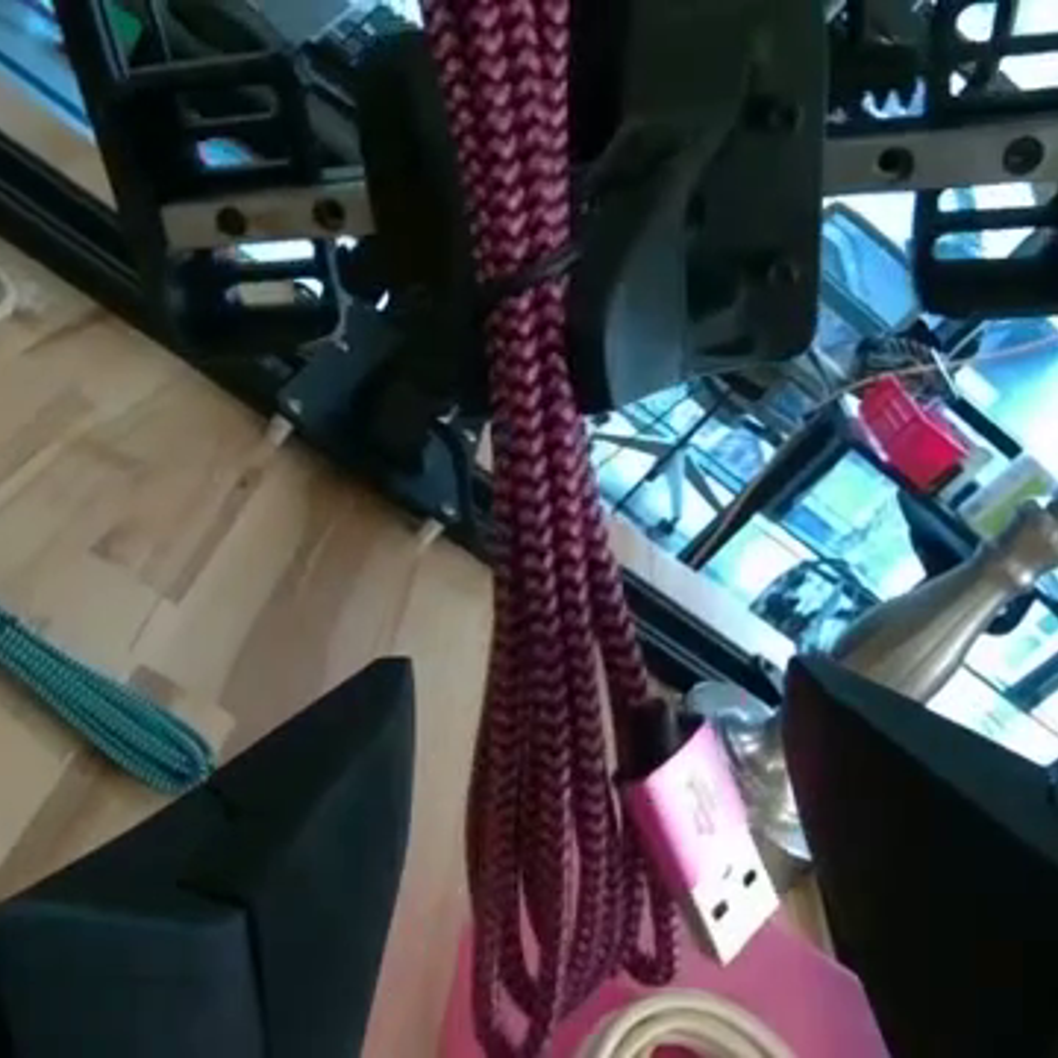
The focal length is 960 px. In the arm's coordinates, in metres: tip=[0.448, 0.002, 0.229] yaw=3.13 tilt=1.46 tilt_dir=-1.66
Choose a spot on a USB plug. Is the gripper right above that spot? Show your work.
USB plug: pixel (706, 833)
Spot straight below the gripper: (582, 729)
Error right in the image ≈ 0.021 m
Error up in the image ≈ -0.001 m
Image right, in the arm's axes = (cos(yaw), sin(yaw)) = (cos(3.13), sin(3.13)) = (-1.000, 0.012)
Image up, in the arm's axes = (-sin(yaw), cos(yaw)) = (-0.012, -1.000)
Move = error right * image right + error up * image up = 0.021 * (-1.000, 0.012) + (-0.001) * (-0.012, -1.000) = (-0.021, 0.001) m
Target = tip + move = (0.448, 0.002) + (-0.021, 0.001) = (0.427, 0.003) m
Length of the move = sqrt((-0.021)^2 + 0.001^2) = 0.021 m
Lined up (within 0.02 m)? 0.021 >= 0.02, so no
